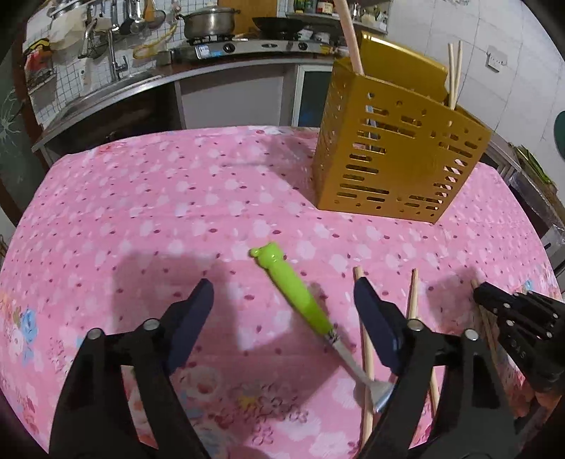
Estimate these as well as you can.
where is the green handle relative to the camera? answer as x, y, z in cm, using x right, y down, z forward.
(-0.9, 2.2, 15.8)
